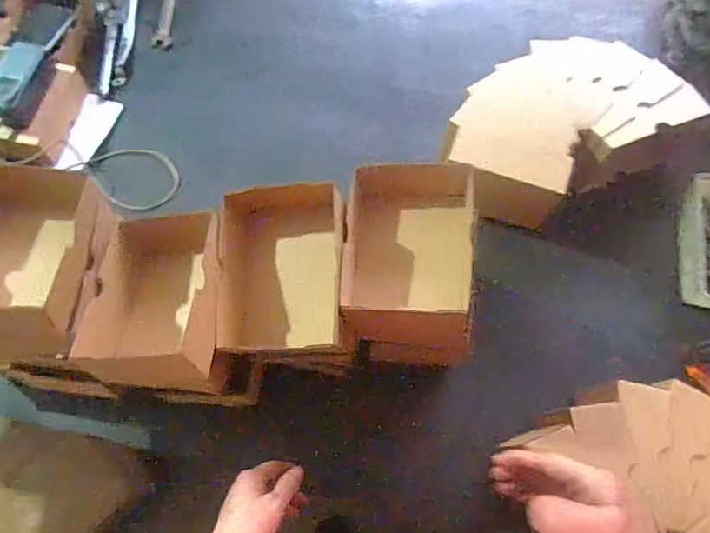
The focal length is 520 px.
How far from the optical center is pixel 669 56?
938mm

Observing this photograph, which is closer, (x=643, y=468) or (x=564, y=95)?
(x=643, y=468)

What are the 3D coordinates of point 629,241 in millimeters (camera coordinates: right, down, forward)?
(378, -33, 753)

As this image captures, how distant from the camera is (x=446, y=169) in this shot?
59.6 cm

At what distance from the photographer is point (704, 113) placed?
76.5 centimetres

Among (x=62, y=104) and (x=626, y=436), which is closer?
(x=626, y=436)

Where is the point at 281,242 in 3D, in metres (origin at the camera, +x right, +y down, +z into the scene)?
(-0.081, -0.026, 0.554)

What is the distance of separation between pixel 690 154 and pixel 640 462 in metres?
0.448

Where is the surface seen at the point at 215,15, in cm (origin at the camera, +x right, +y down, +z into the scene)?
(-27.0, -47.7, 99.2)

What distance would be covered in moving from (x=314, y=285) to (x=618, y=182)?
0.472 meters

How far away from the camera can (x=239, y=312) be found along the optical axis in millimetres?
566

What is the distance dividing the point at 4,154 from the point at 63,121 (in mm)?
115

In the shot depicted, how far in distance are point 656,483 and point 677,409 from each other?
0.286 feet

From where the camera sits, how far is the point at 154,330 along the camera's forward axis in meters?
0.567

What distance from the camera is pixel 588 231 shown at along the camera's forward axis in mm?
754

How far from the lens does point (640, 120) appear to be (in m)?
0.766

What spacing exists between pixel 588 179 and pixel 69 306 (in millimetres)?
674

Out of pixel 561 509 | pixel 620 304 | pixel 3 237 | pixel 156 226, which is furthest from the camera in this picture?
pixel 620 304

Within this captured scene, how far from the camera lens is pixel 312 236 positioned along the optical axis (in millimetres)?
565

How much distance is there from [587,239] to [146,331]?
603mm

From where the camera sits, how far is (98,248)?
50.3 centimetres

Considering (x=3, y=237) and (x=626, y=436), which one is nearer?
(x=3, y=237)

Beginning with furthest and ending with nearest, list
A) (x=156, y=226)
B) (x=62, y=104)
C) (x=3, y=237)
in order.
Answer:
(x=62, y=104) > (x=156, y=226) > (x=3, y=237)
